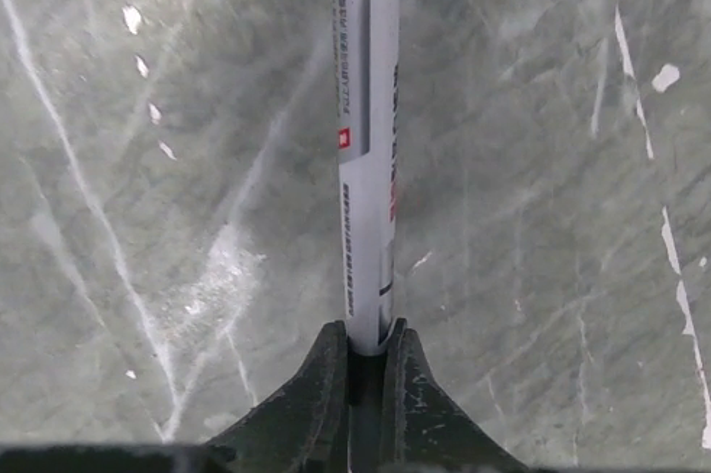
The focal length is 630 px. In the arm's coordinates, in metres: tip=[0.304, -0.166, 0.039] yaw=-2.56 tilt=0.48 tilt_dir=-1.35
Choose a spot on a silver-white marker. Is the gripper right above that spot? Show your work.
Silver-white marker: pixel (367, 132)
Where the gripper would land: (364, 286)
Gap right in the picture ≈ -0.004 m
Gap up in the picture ≈ 0.055 m
Picture right, in the arm's axes = (cos(yaw), sin(yaw)) = (cos(-2.56), sin(-2.56)) = (-0.836, -0.549)
Picture up, in the arm's axes = (-sin(yaw), cos(yaw)) = (0.549, -0.836)
Move = gap right * picture right + gap up * picture up = -0.004 * (-0.836, -0.549) + 0.055 * (0.549, -0.836) = (0.034, -0.044) m
New position = tip + move = (0.304, -0.166) + (0.034, -0.044) = (0.338, -0.210) m
Distance to move = sqrt(0.034^2 + (-0.044)^2) = 0.056 m
Lined up (within 0.02 m)? 0.056 >= 0.02, so no
